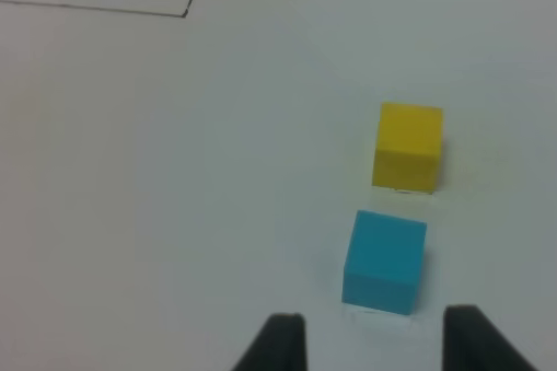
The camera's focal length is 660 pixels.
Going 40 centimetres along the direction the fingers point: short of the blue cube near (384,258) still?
nope

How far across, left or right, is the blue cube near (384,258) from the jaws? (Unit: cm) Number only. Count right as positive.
2.5

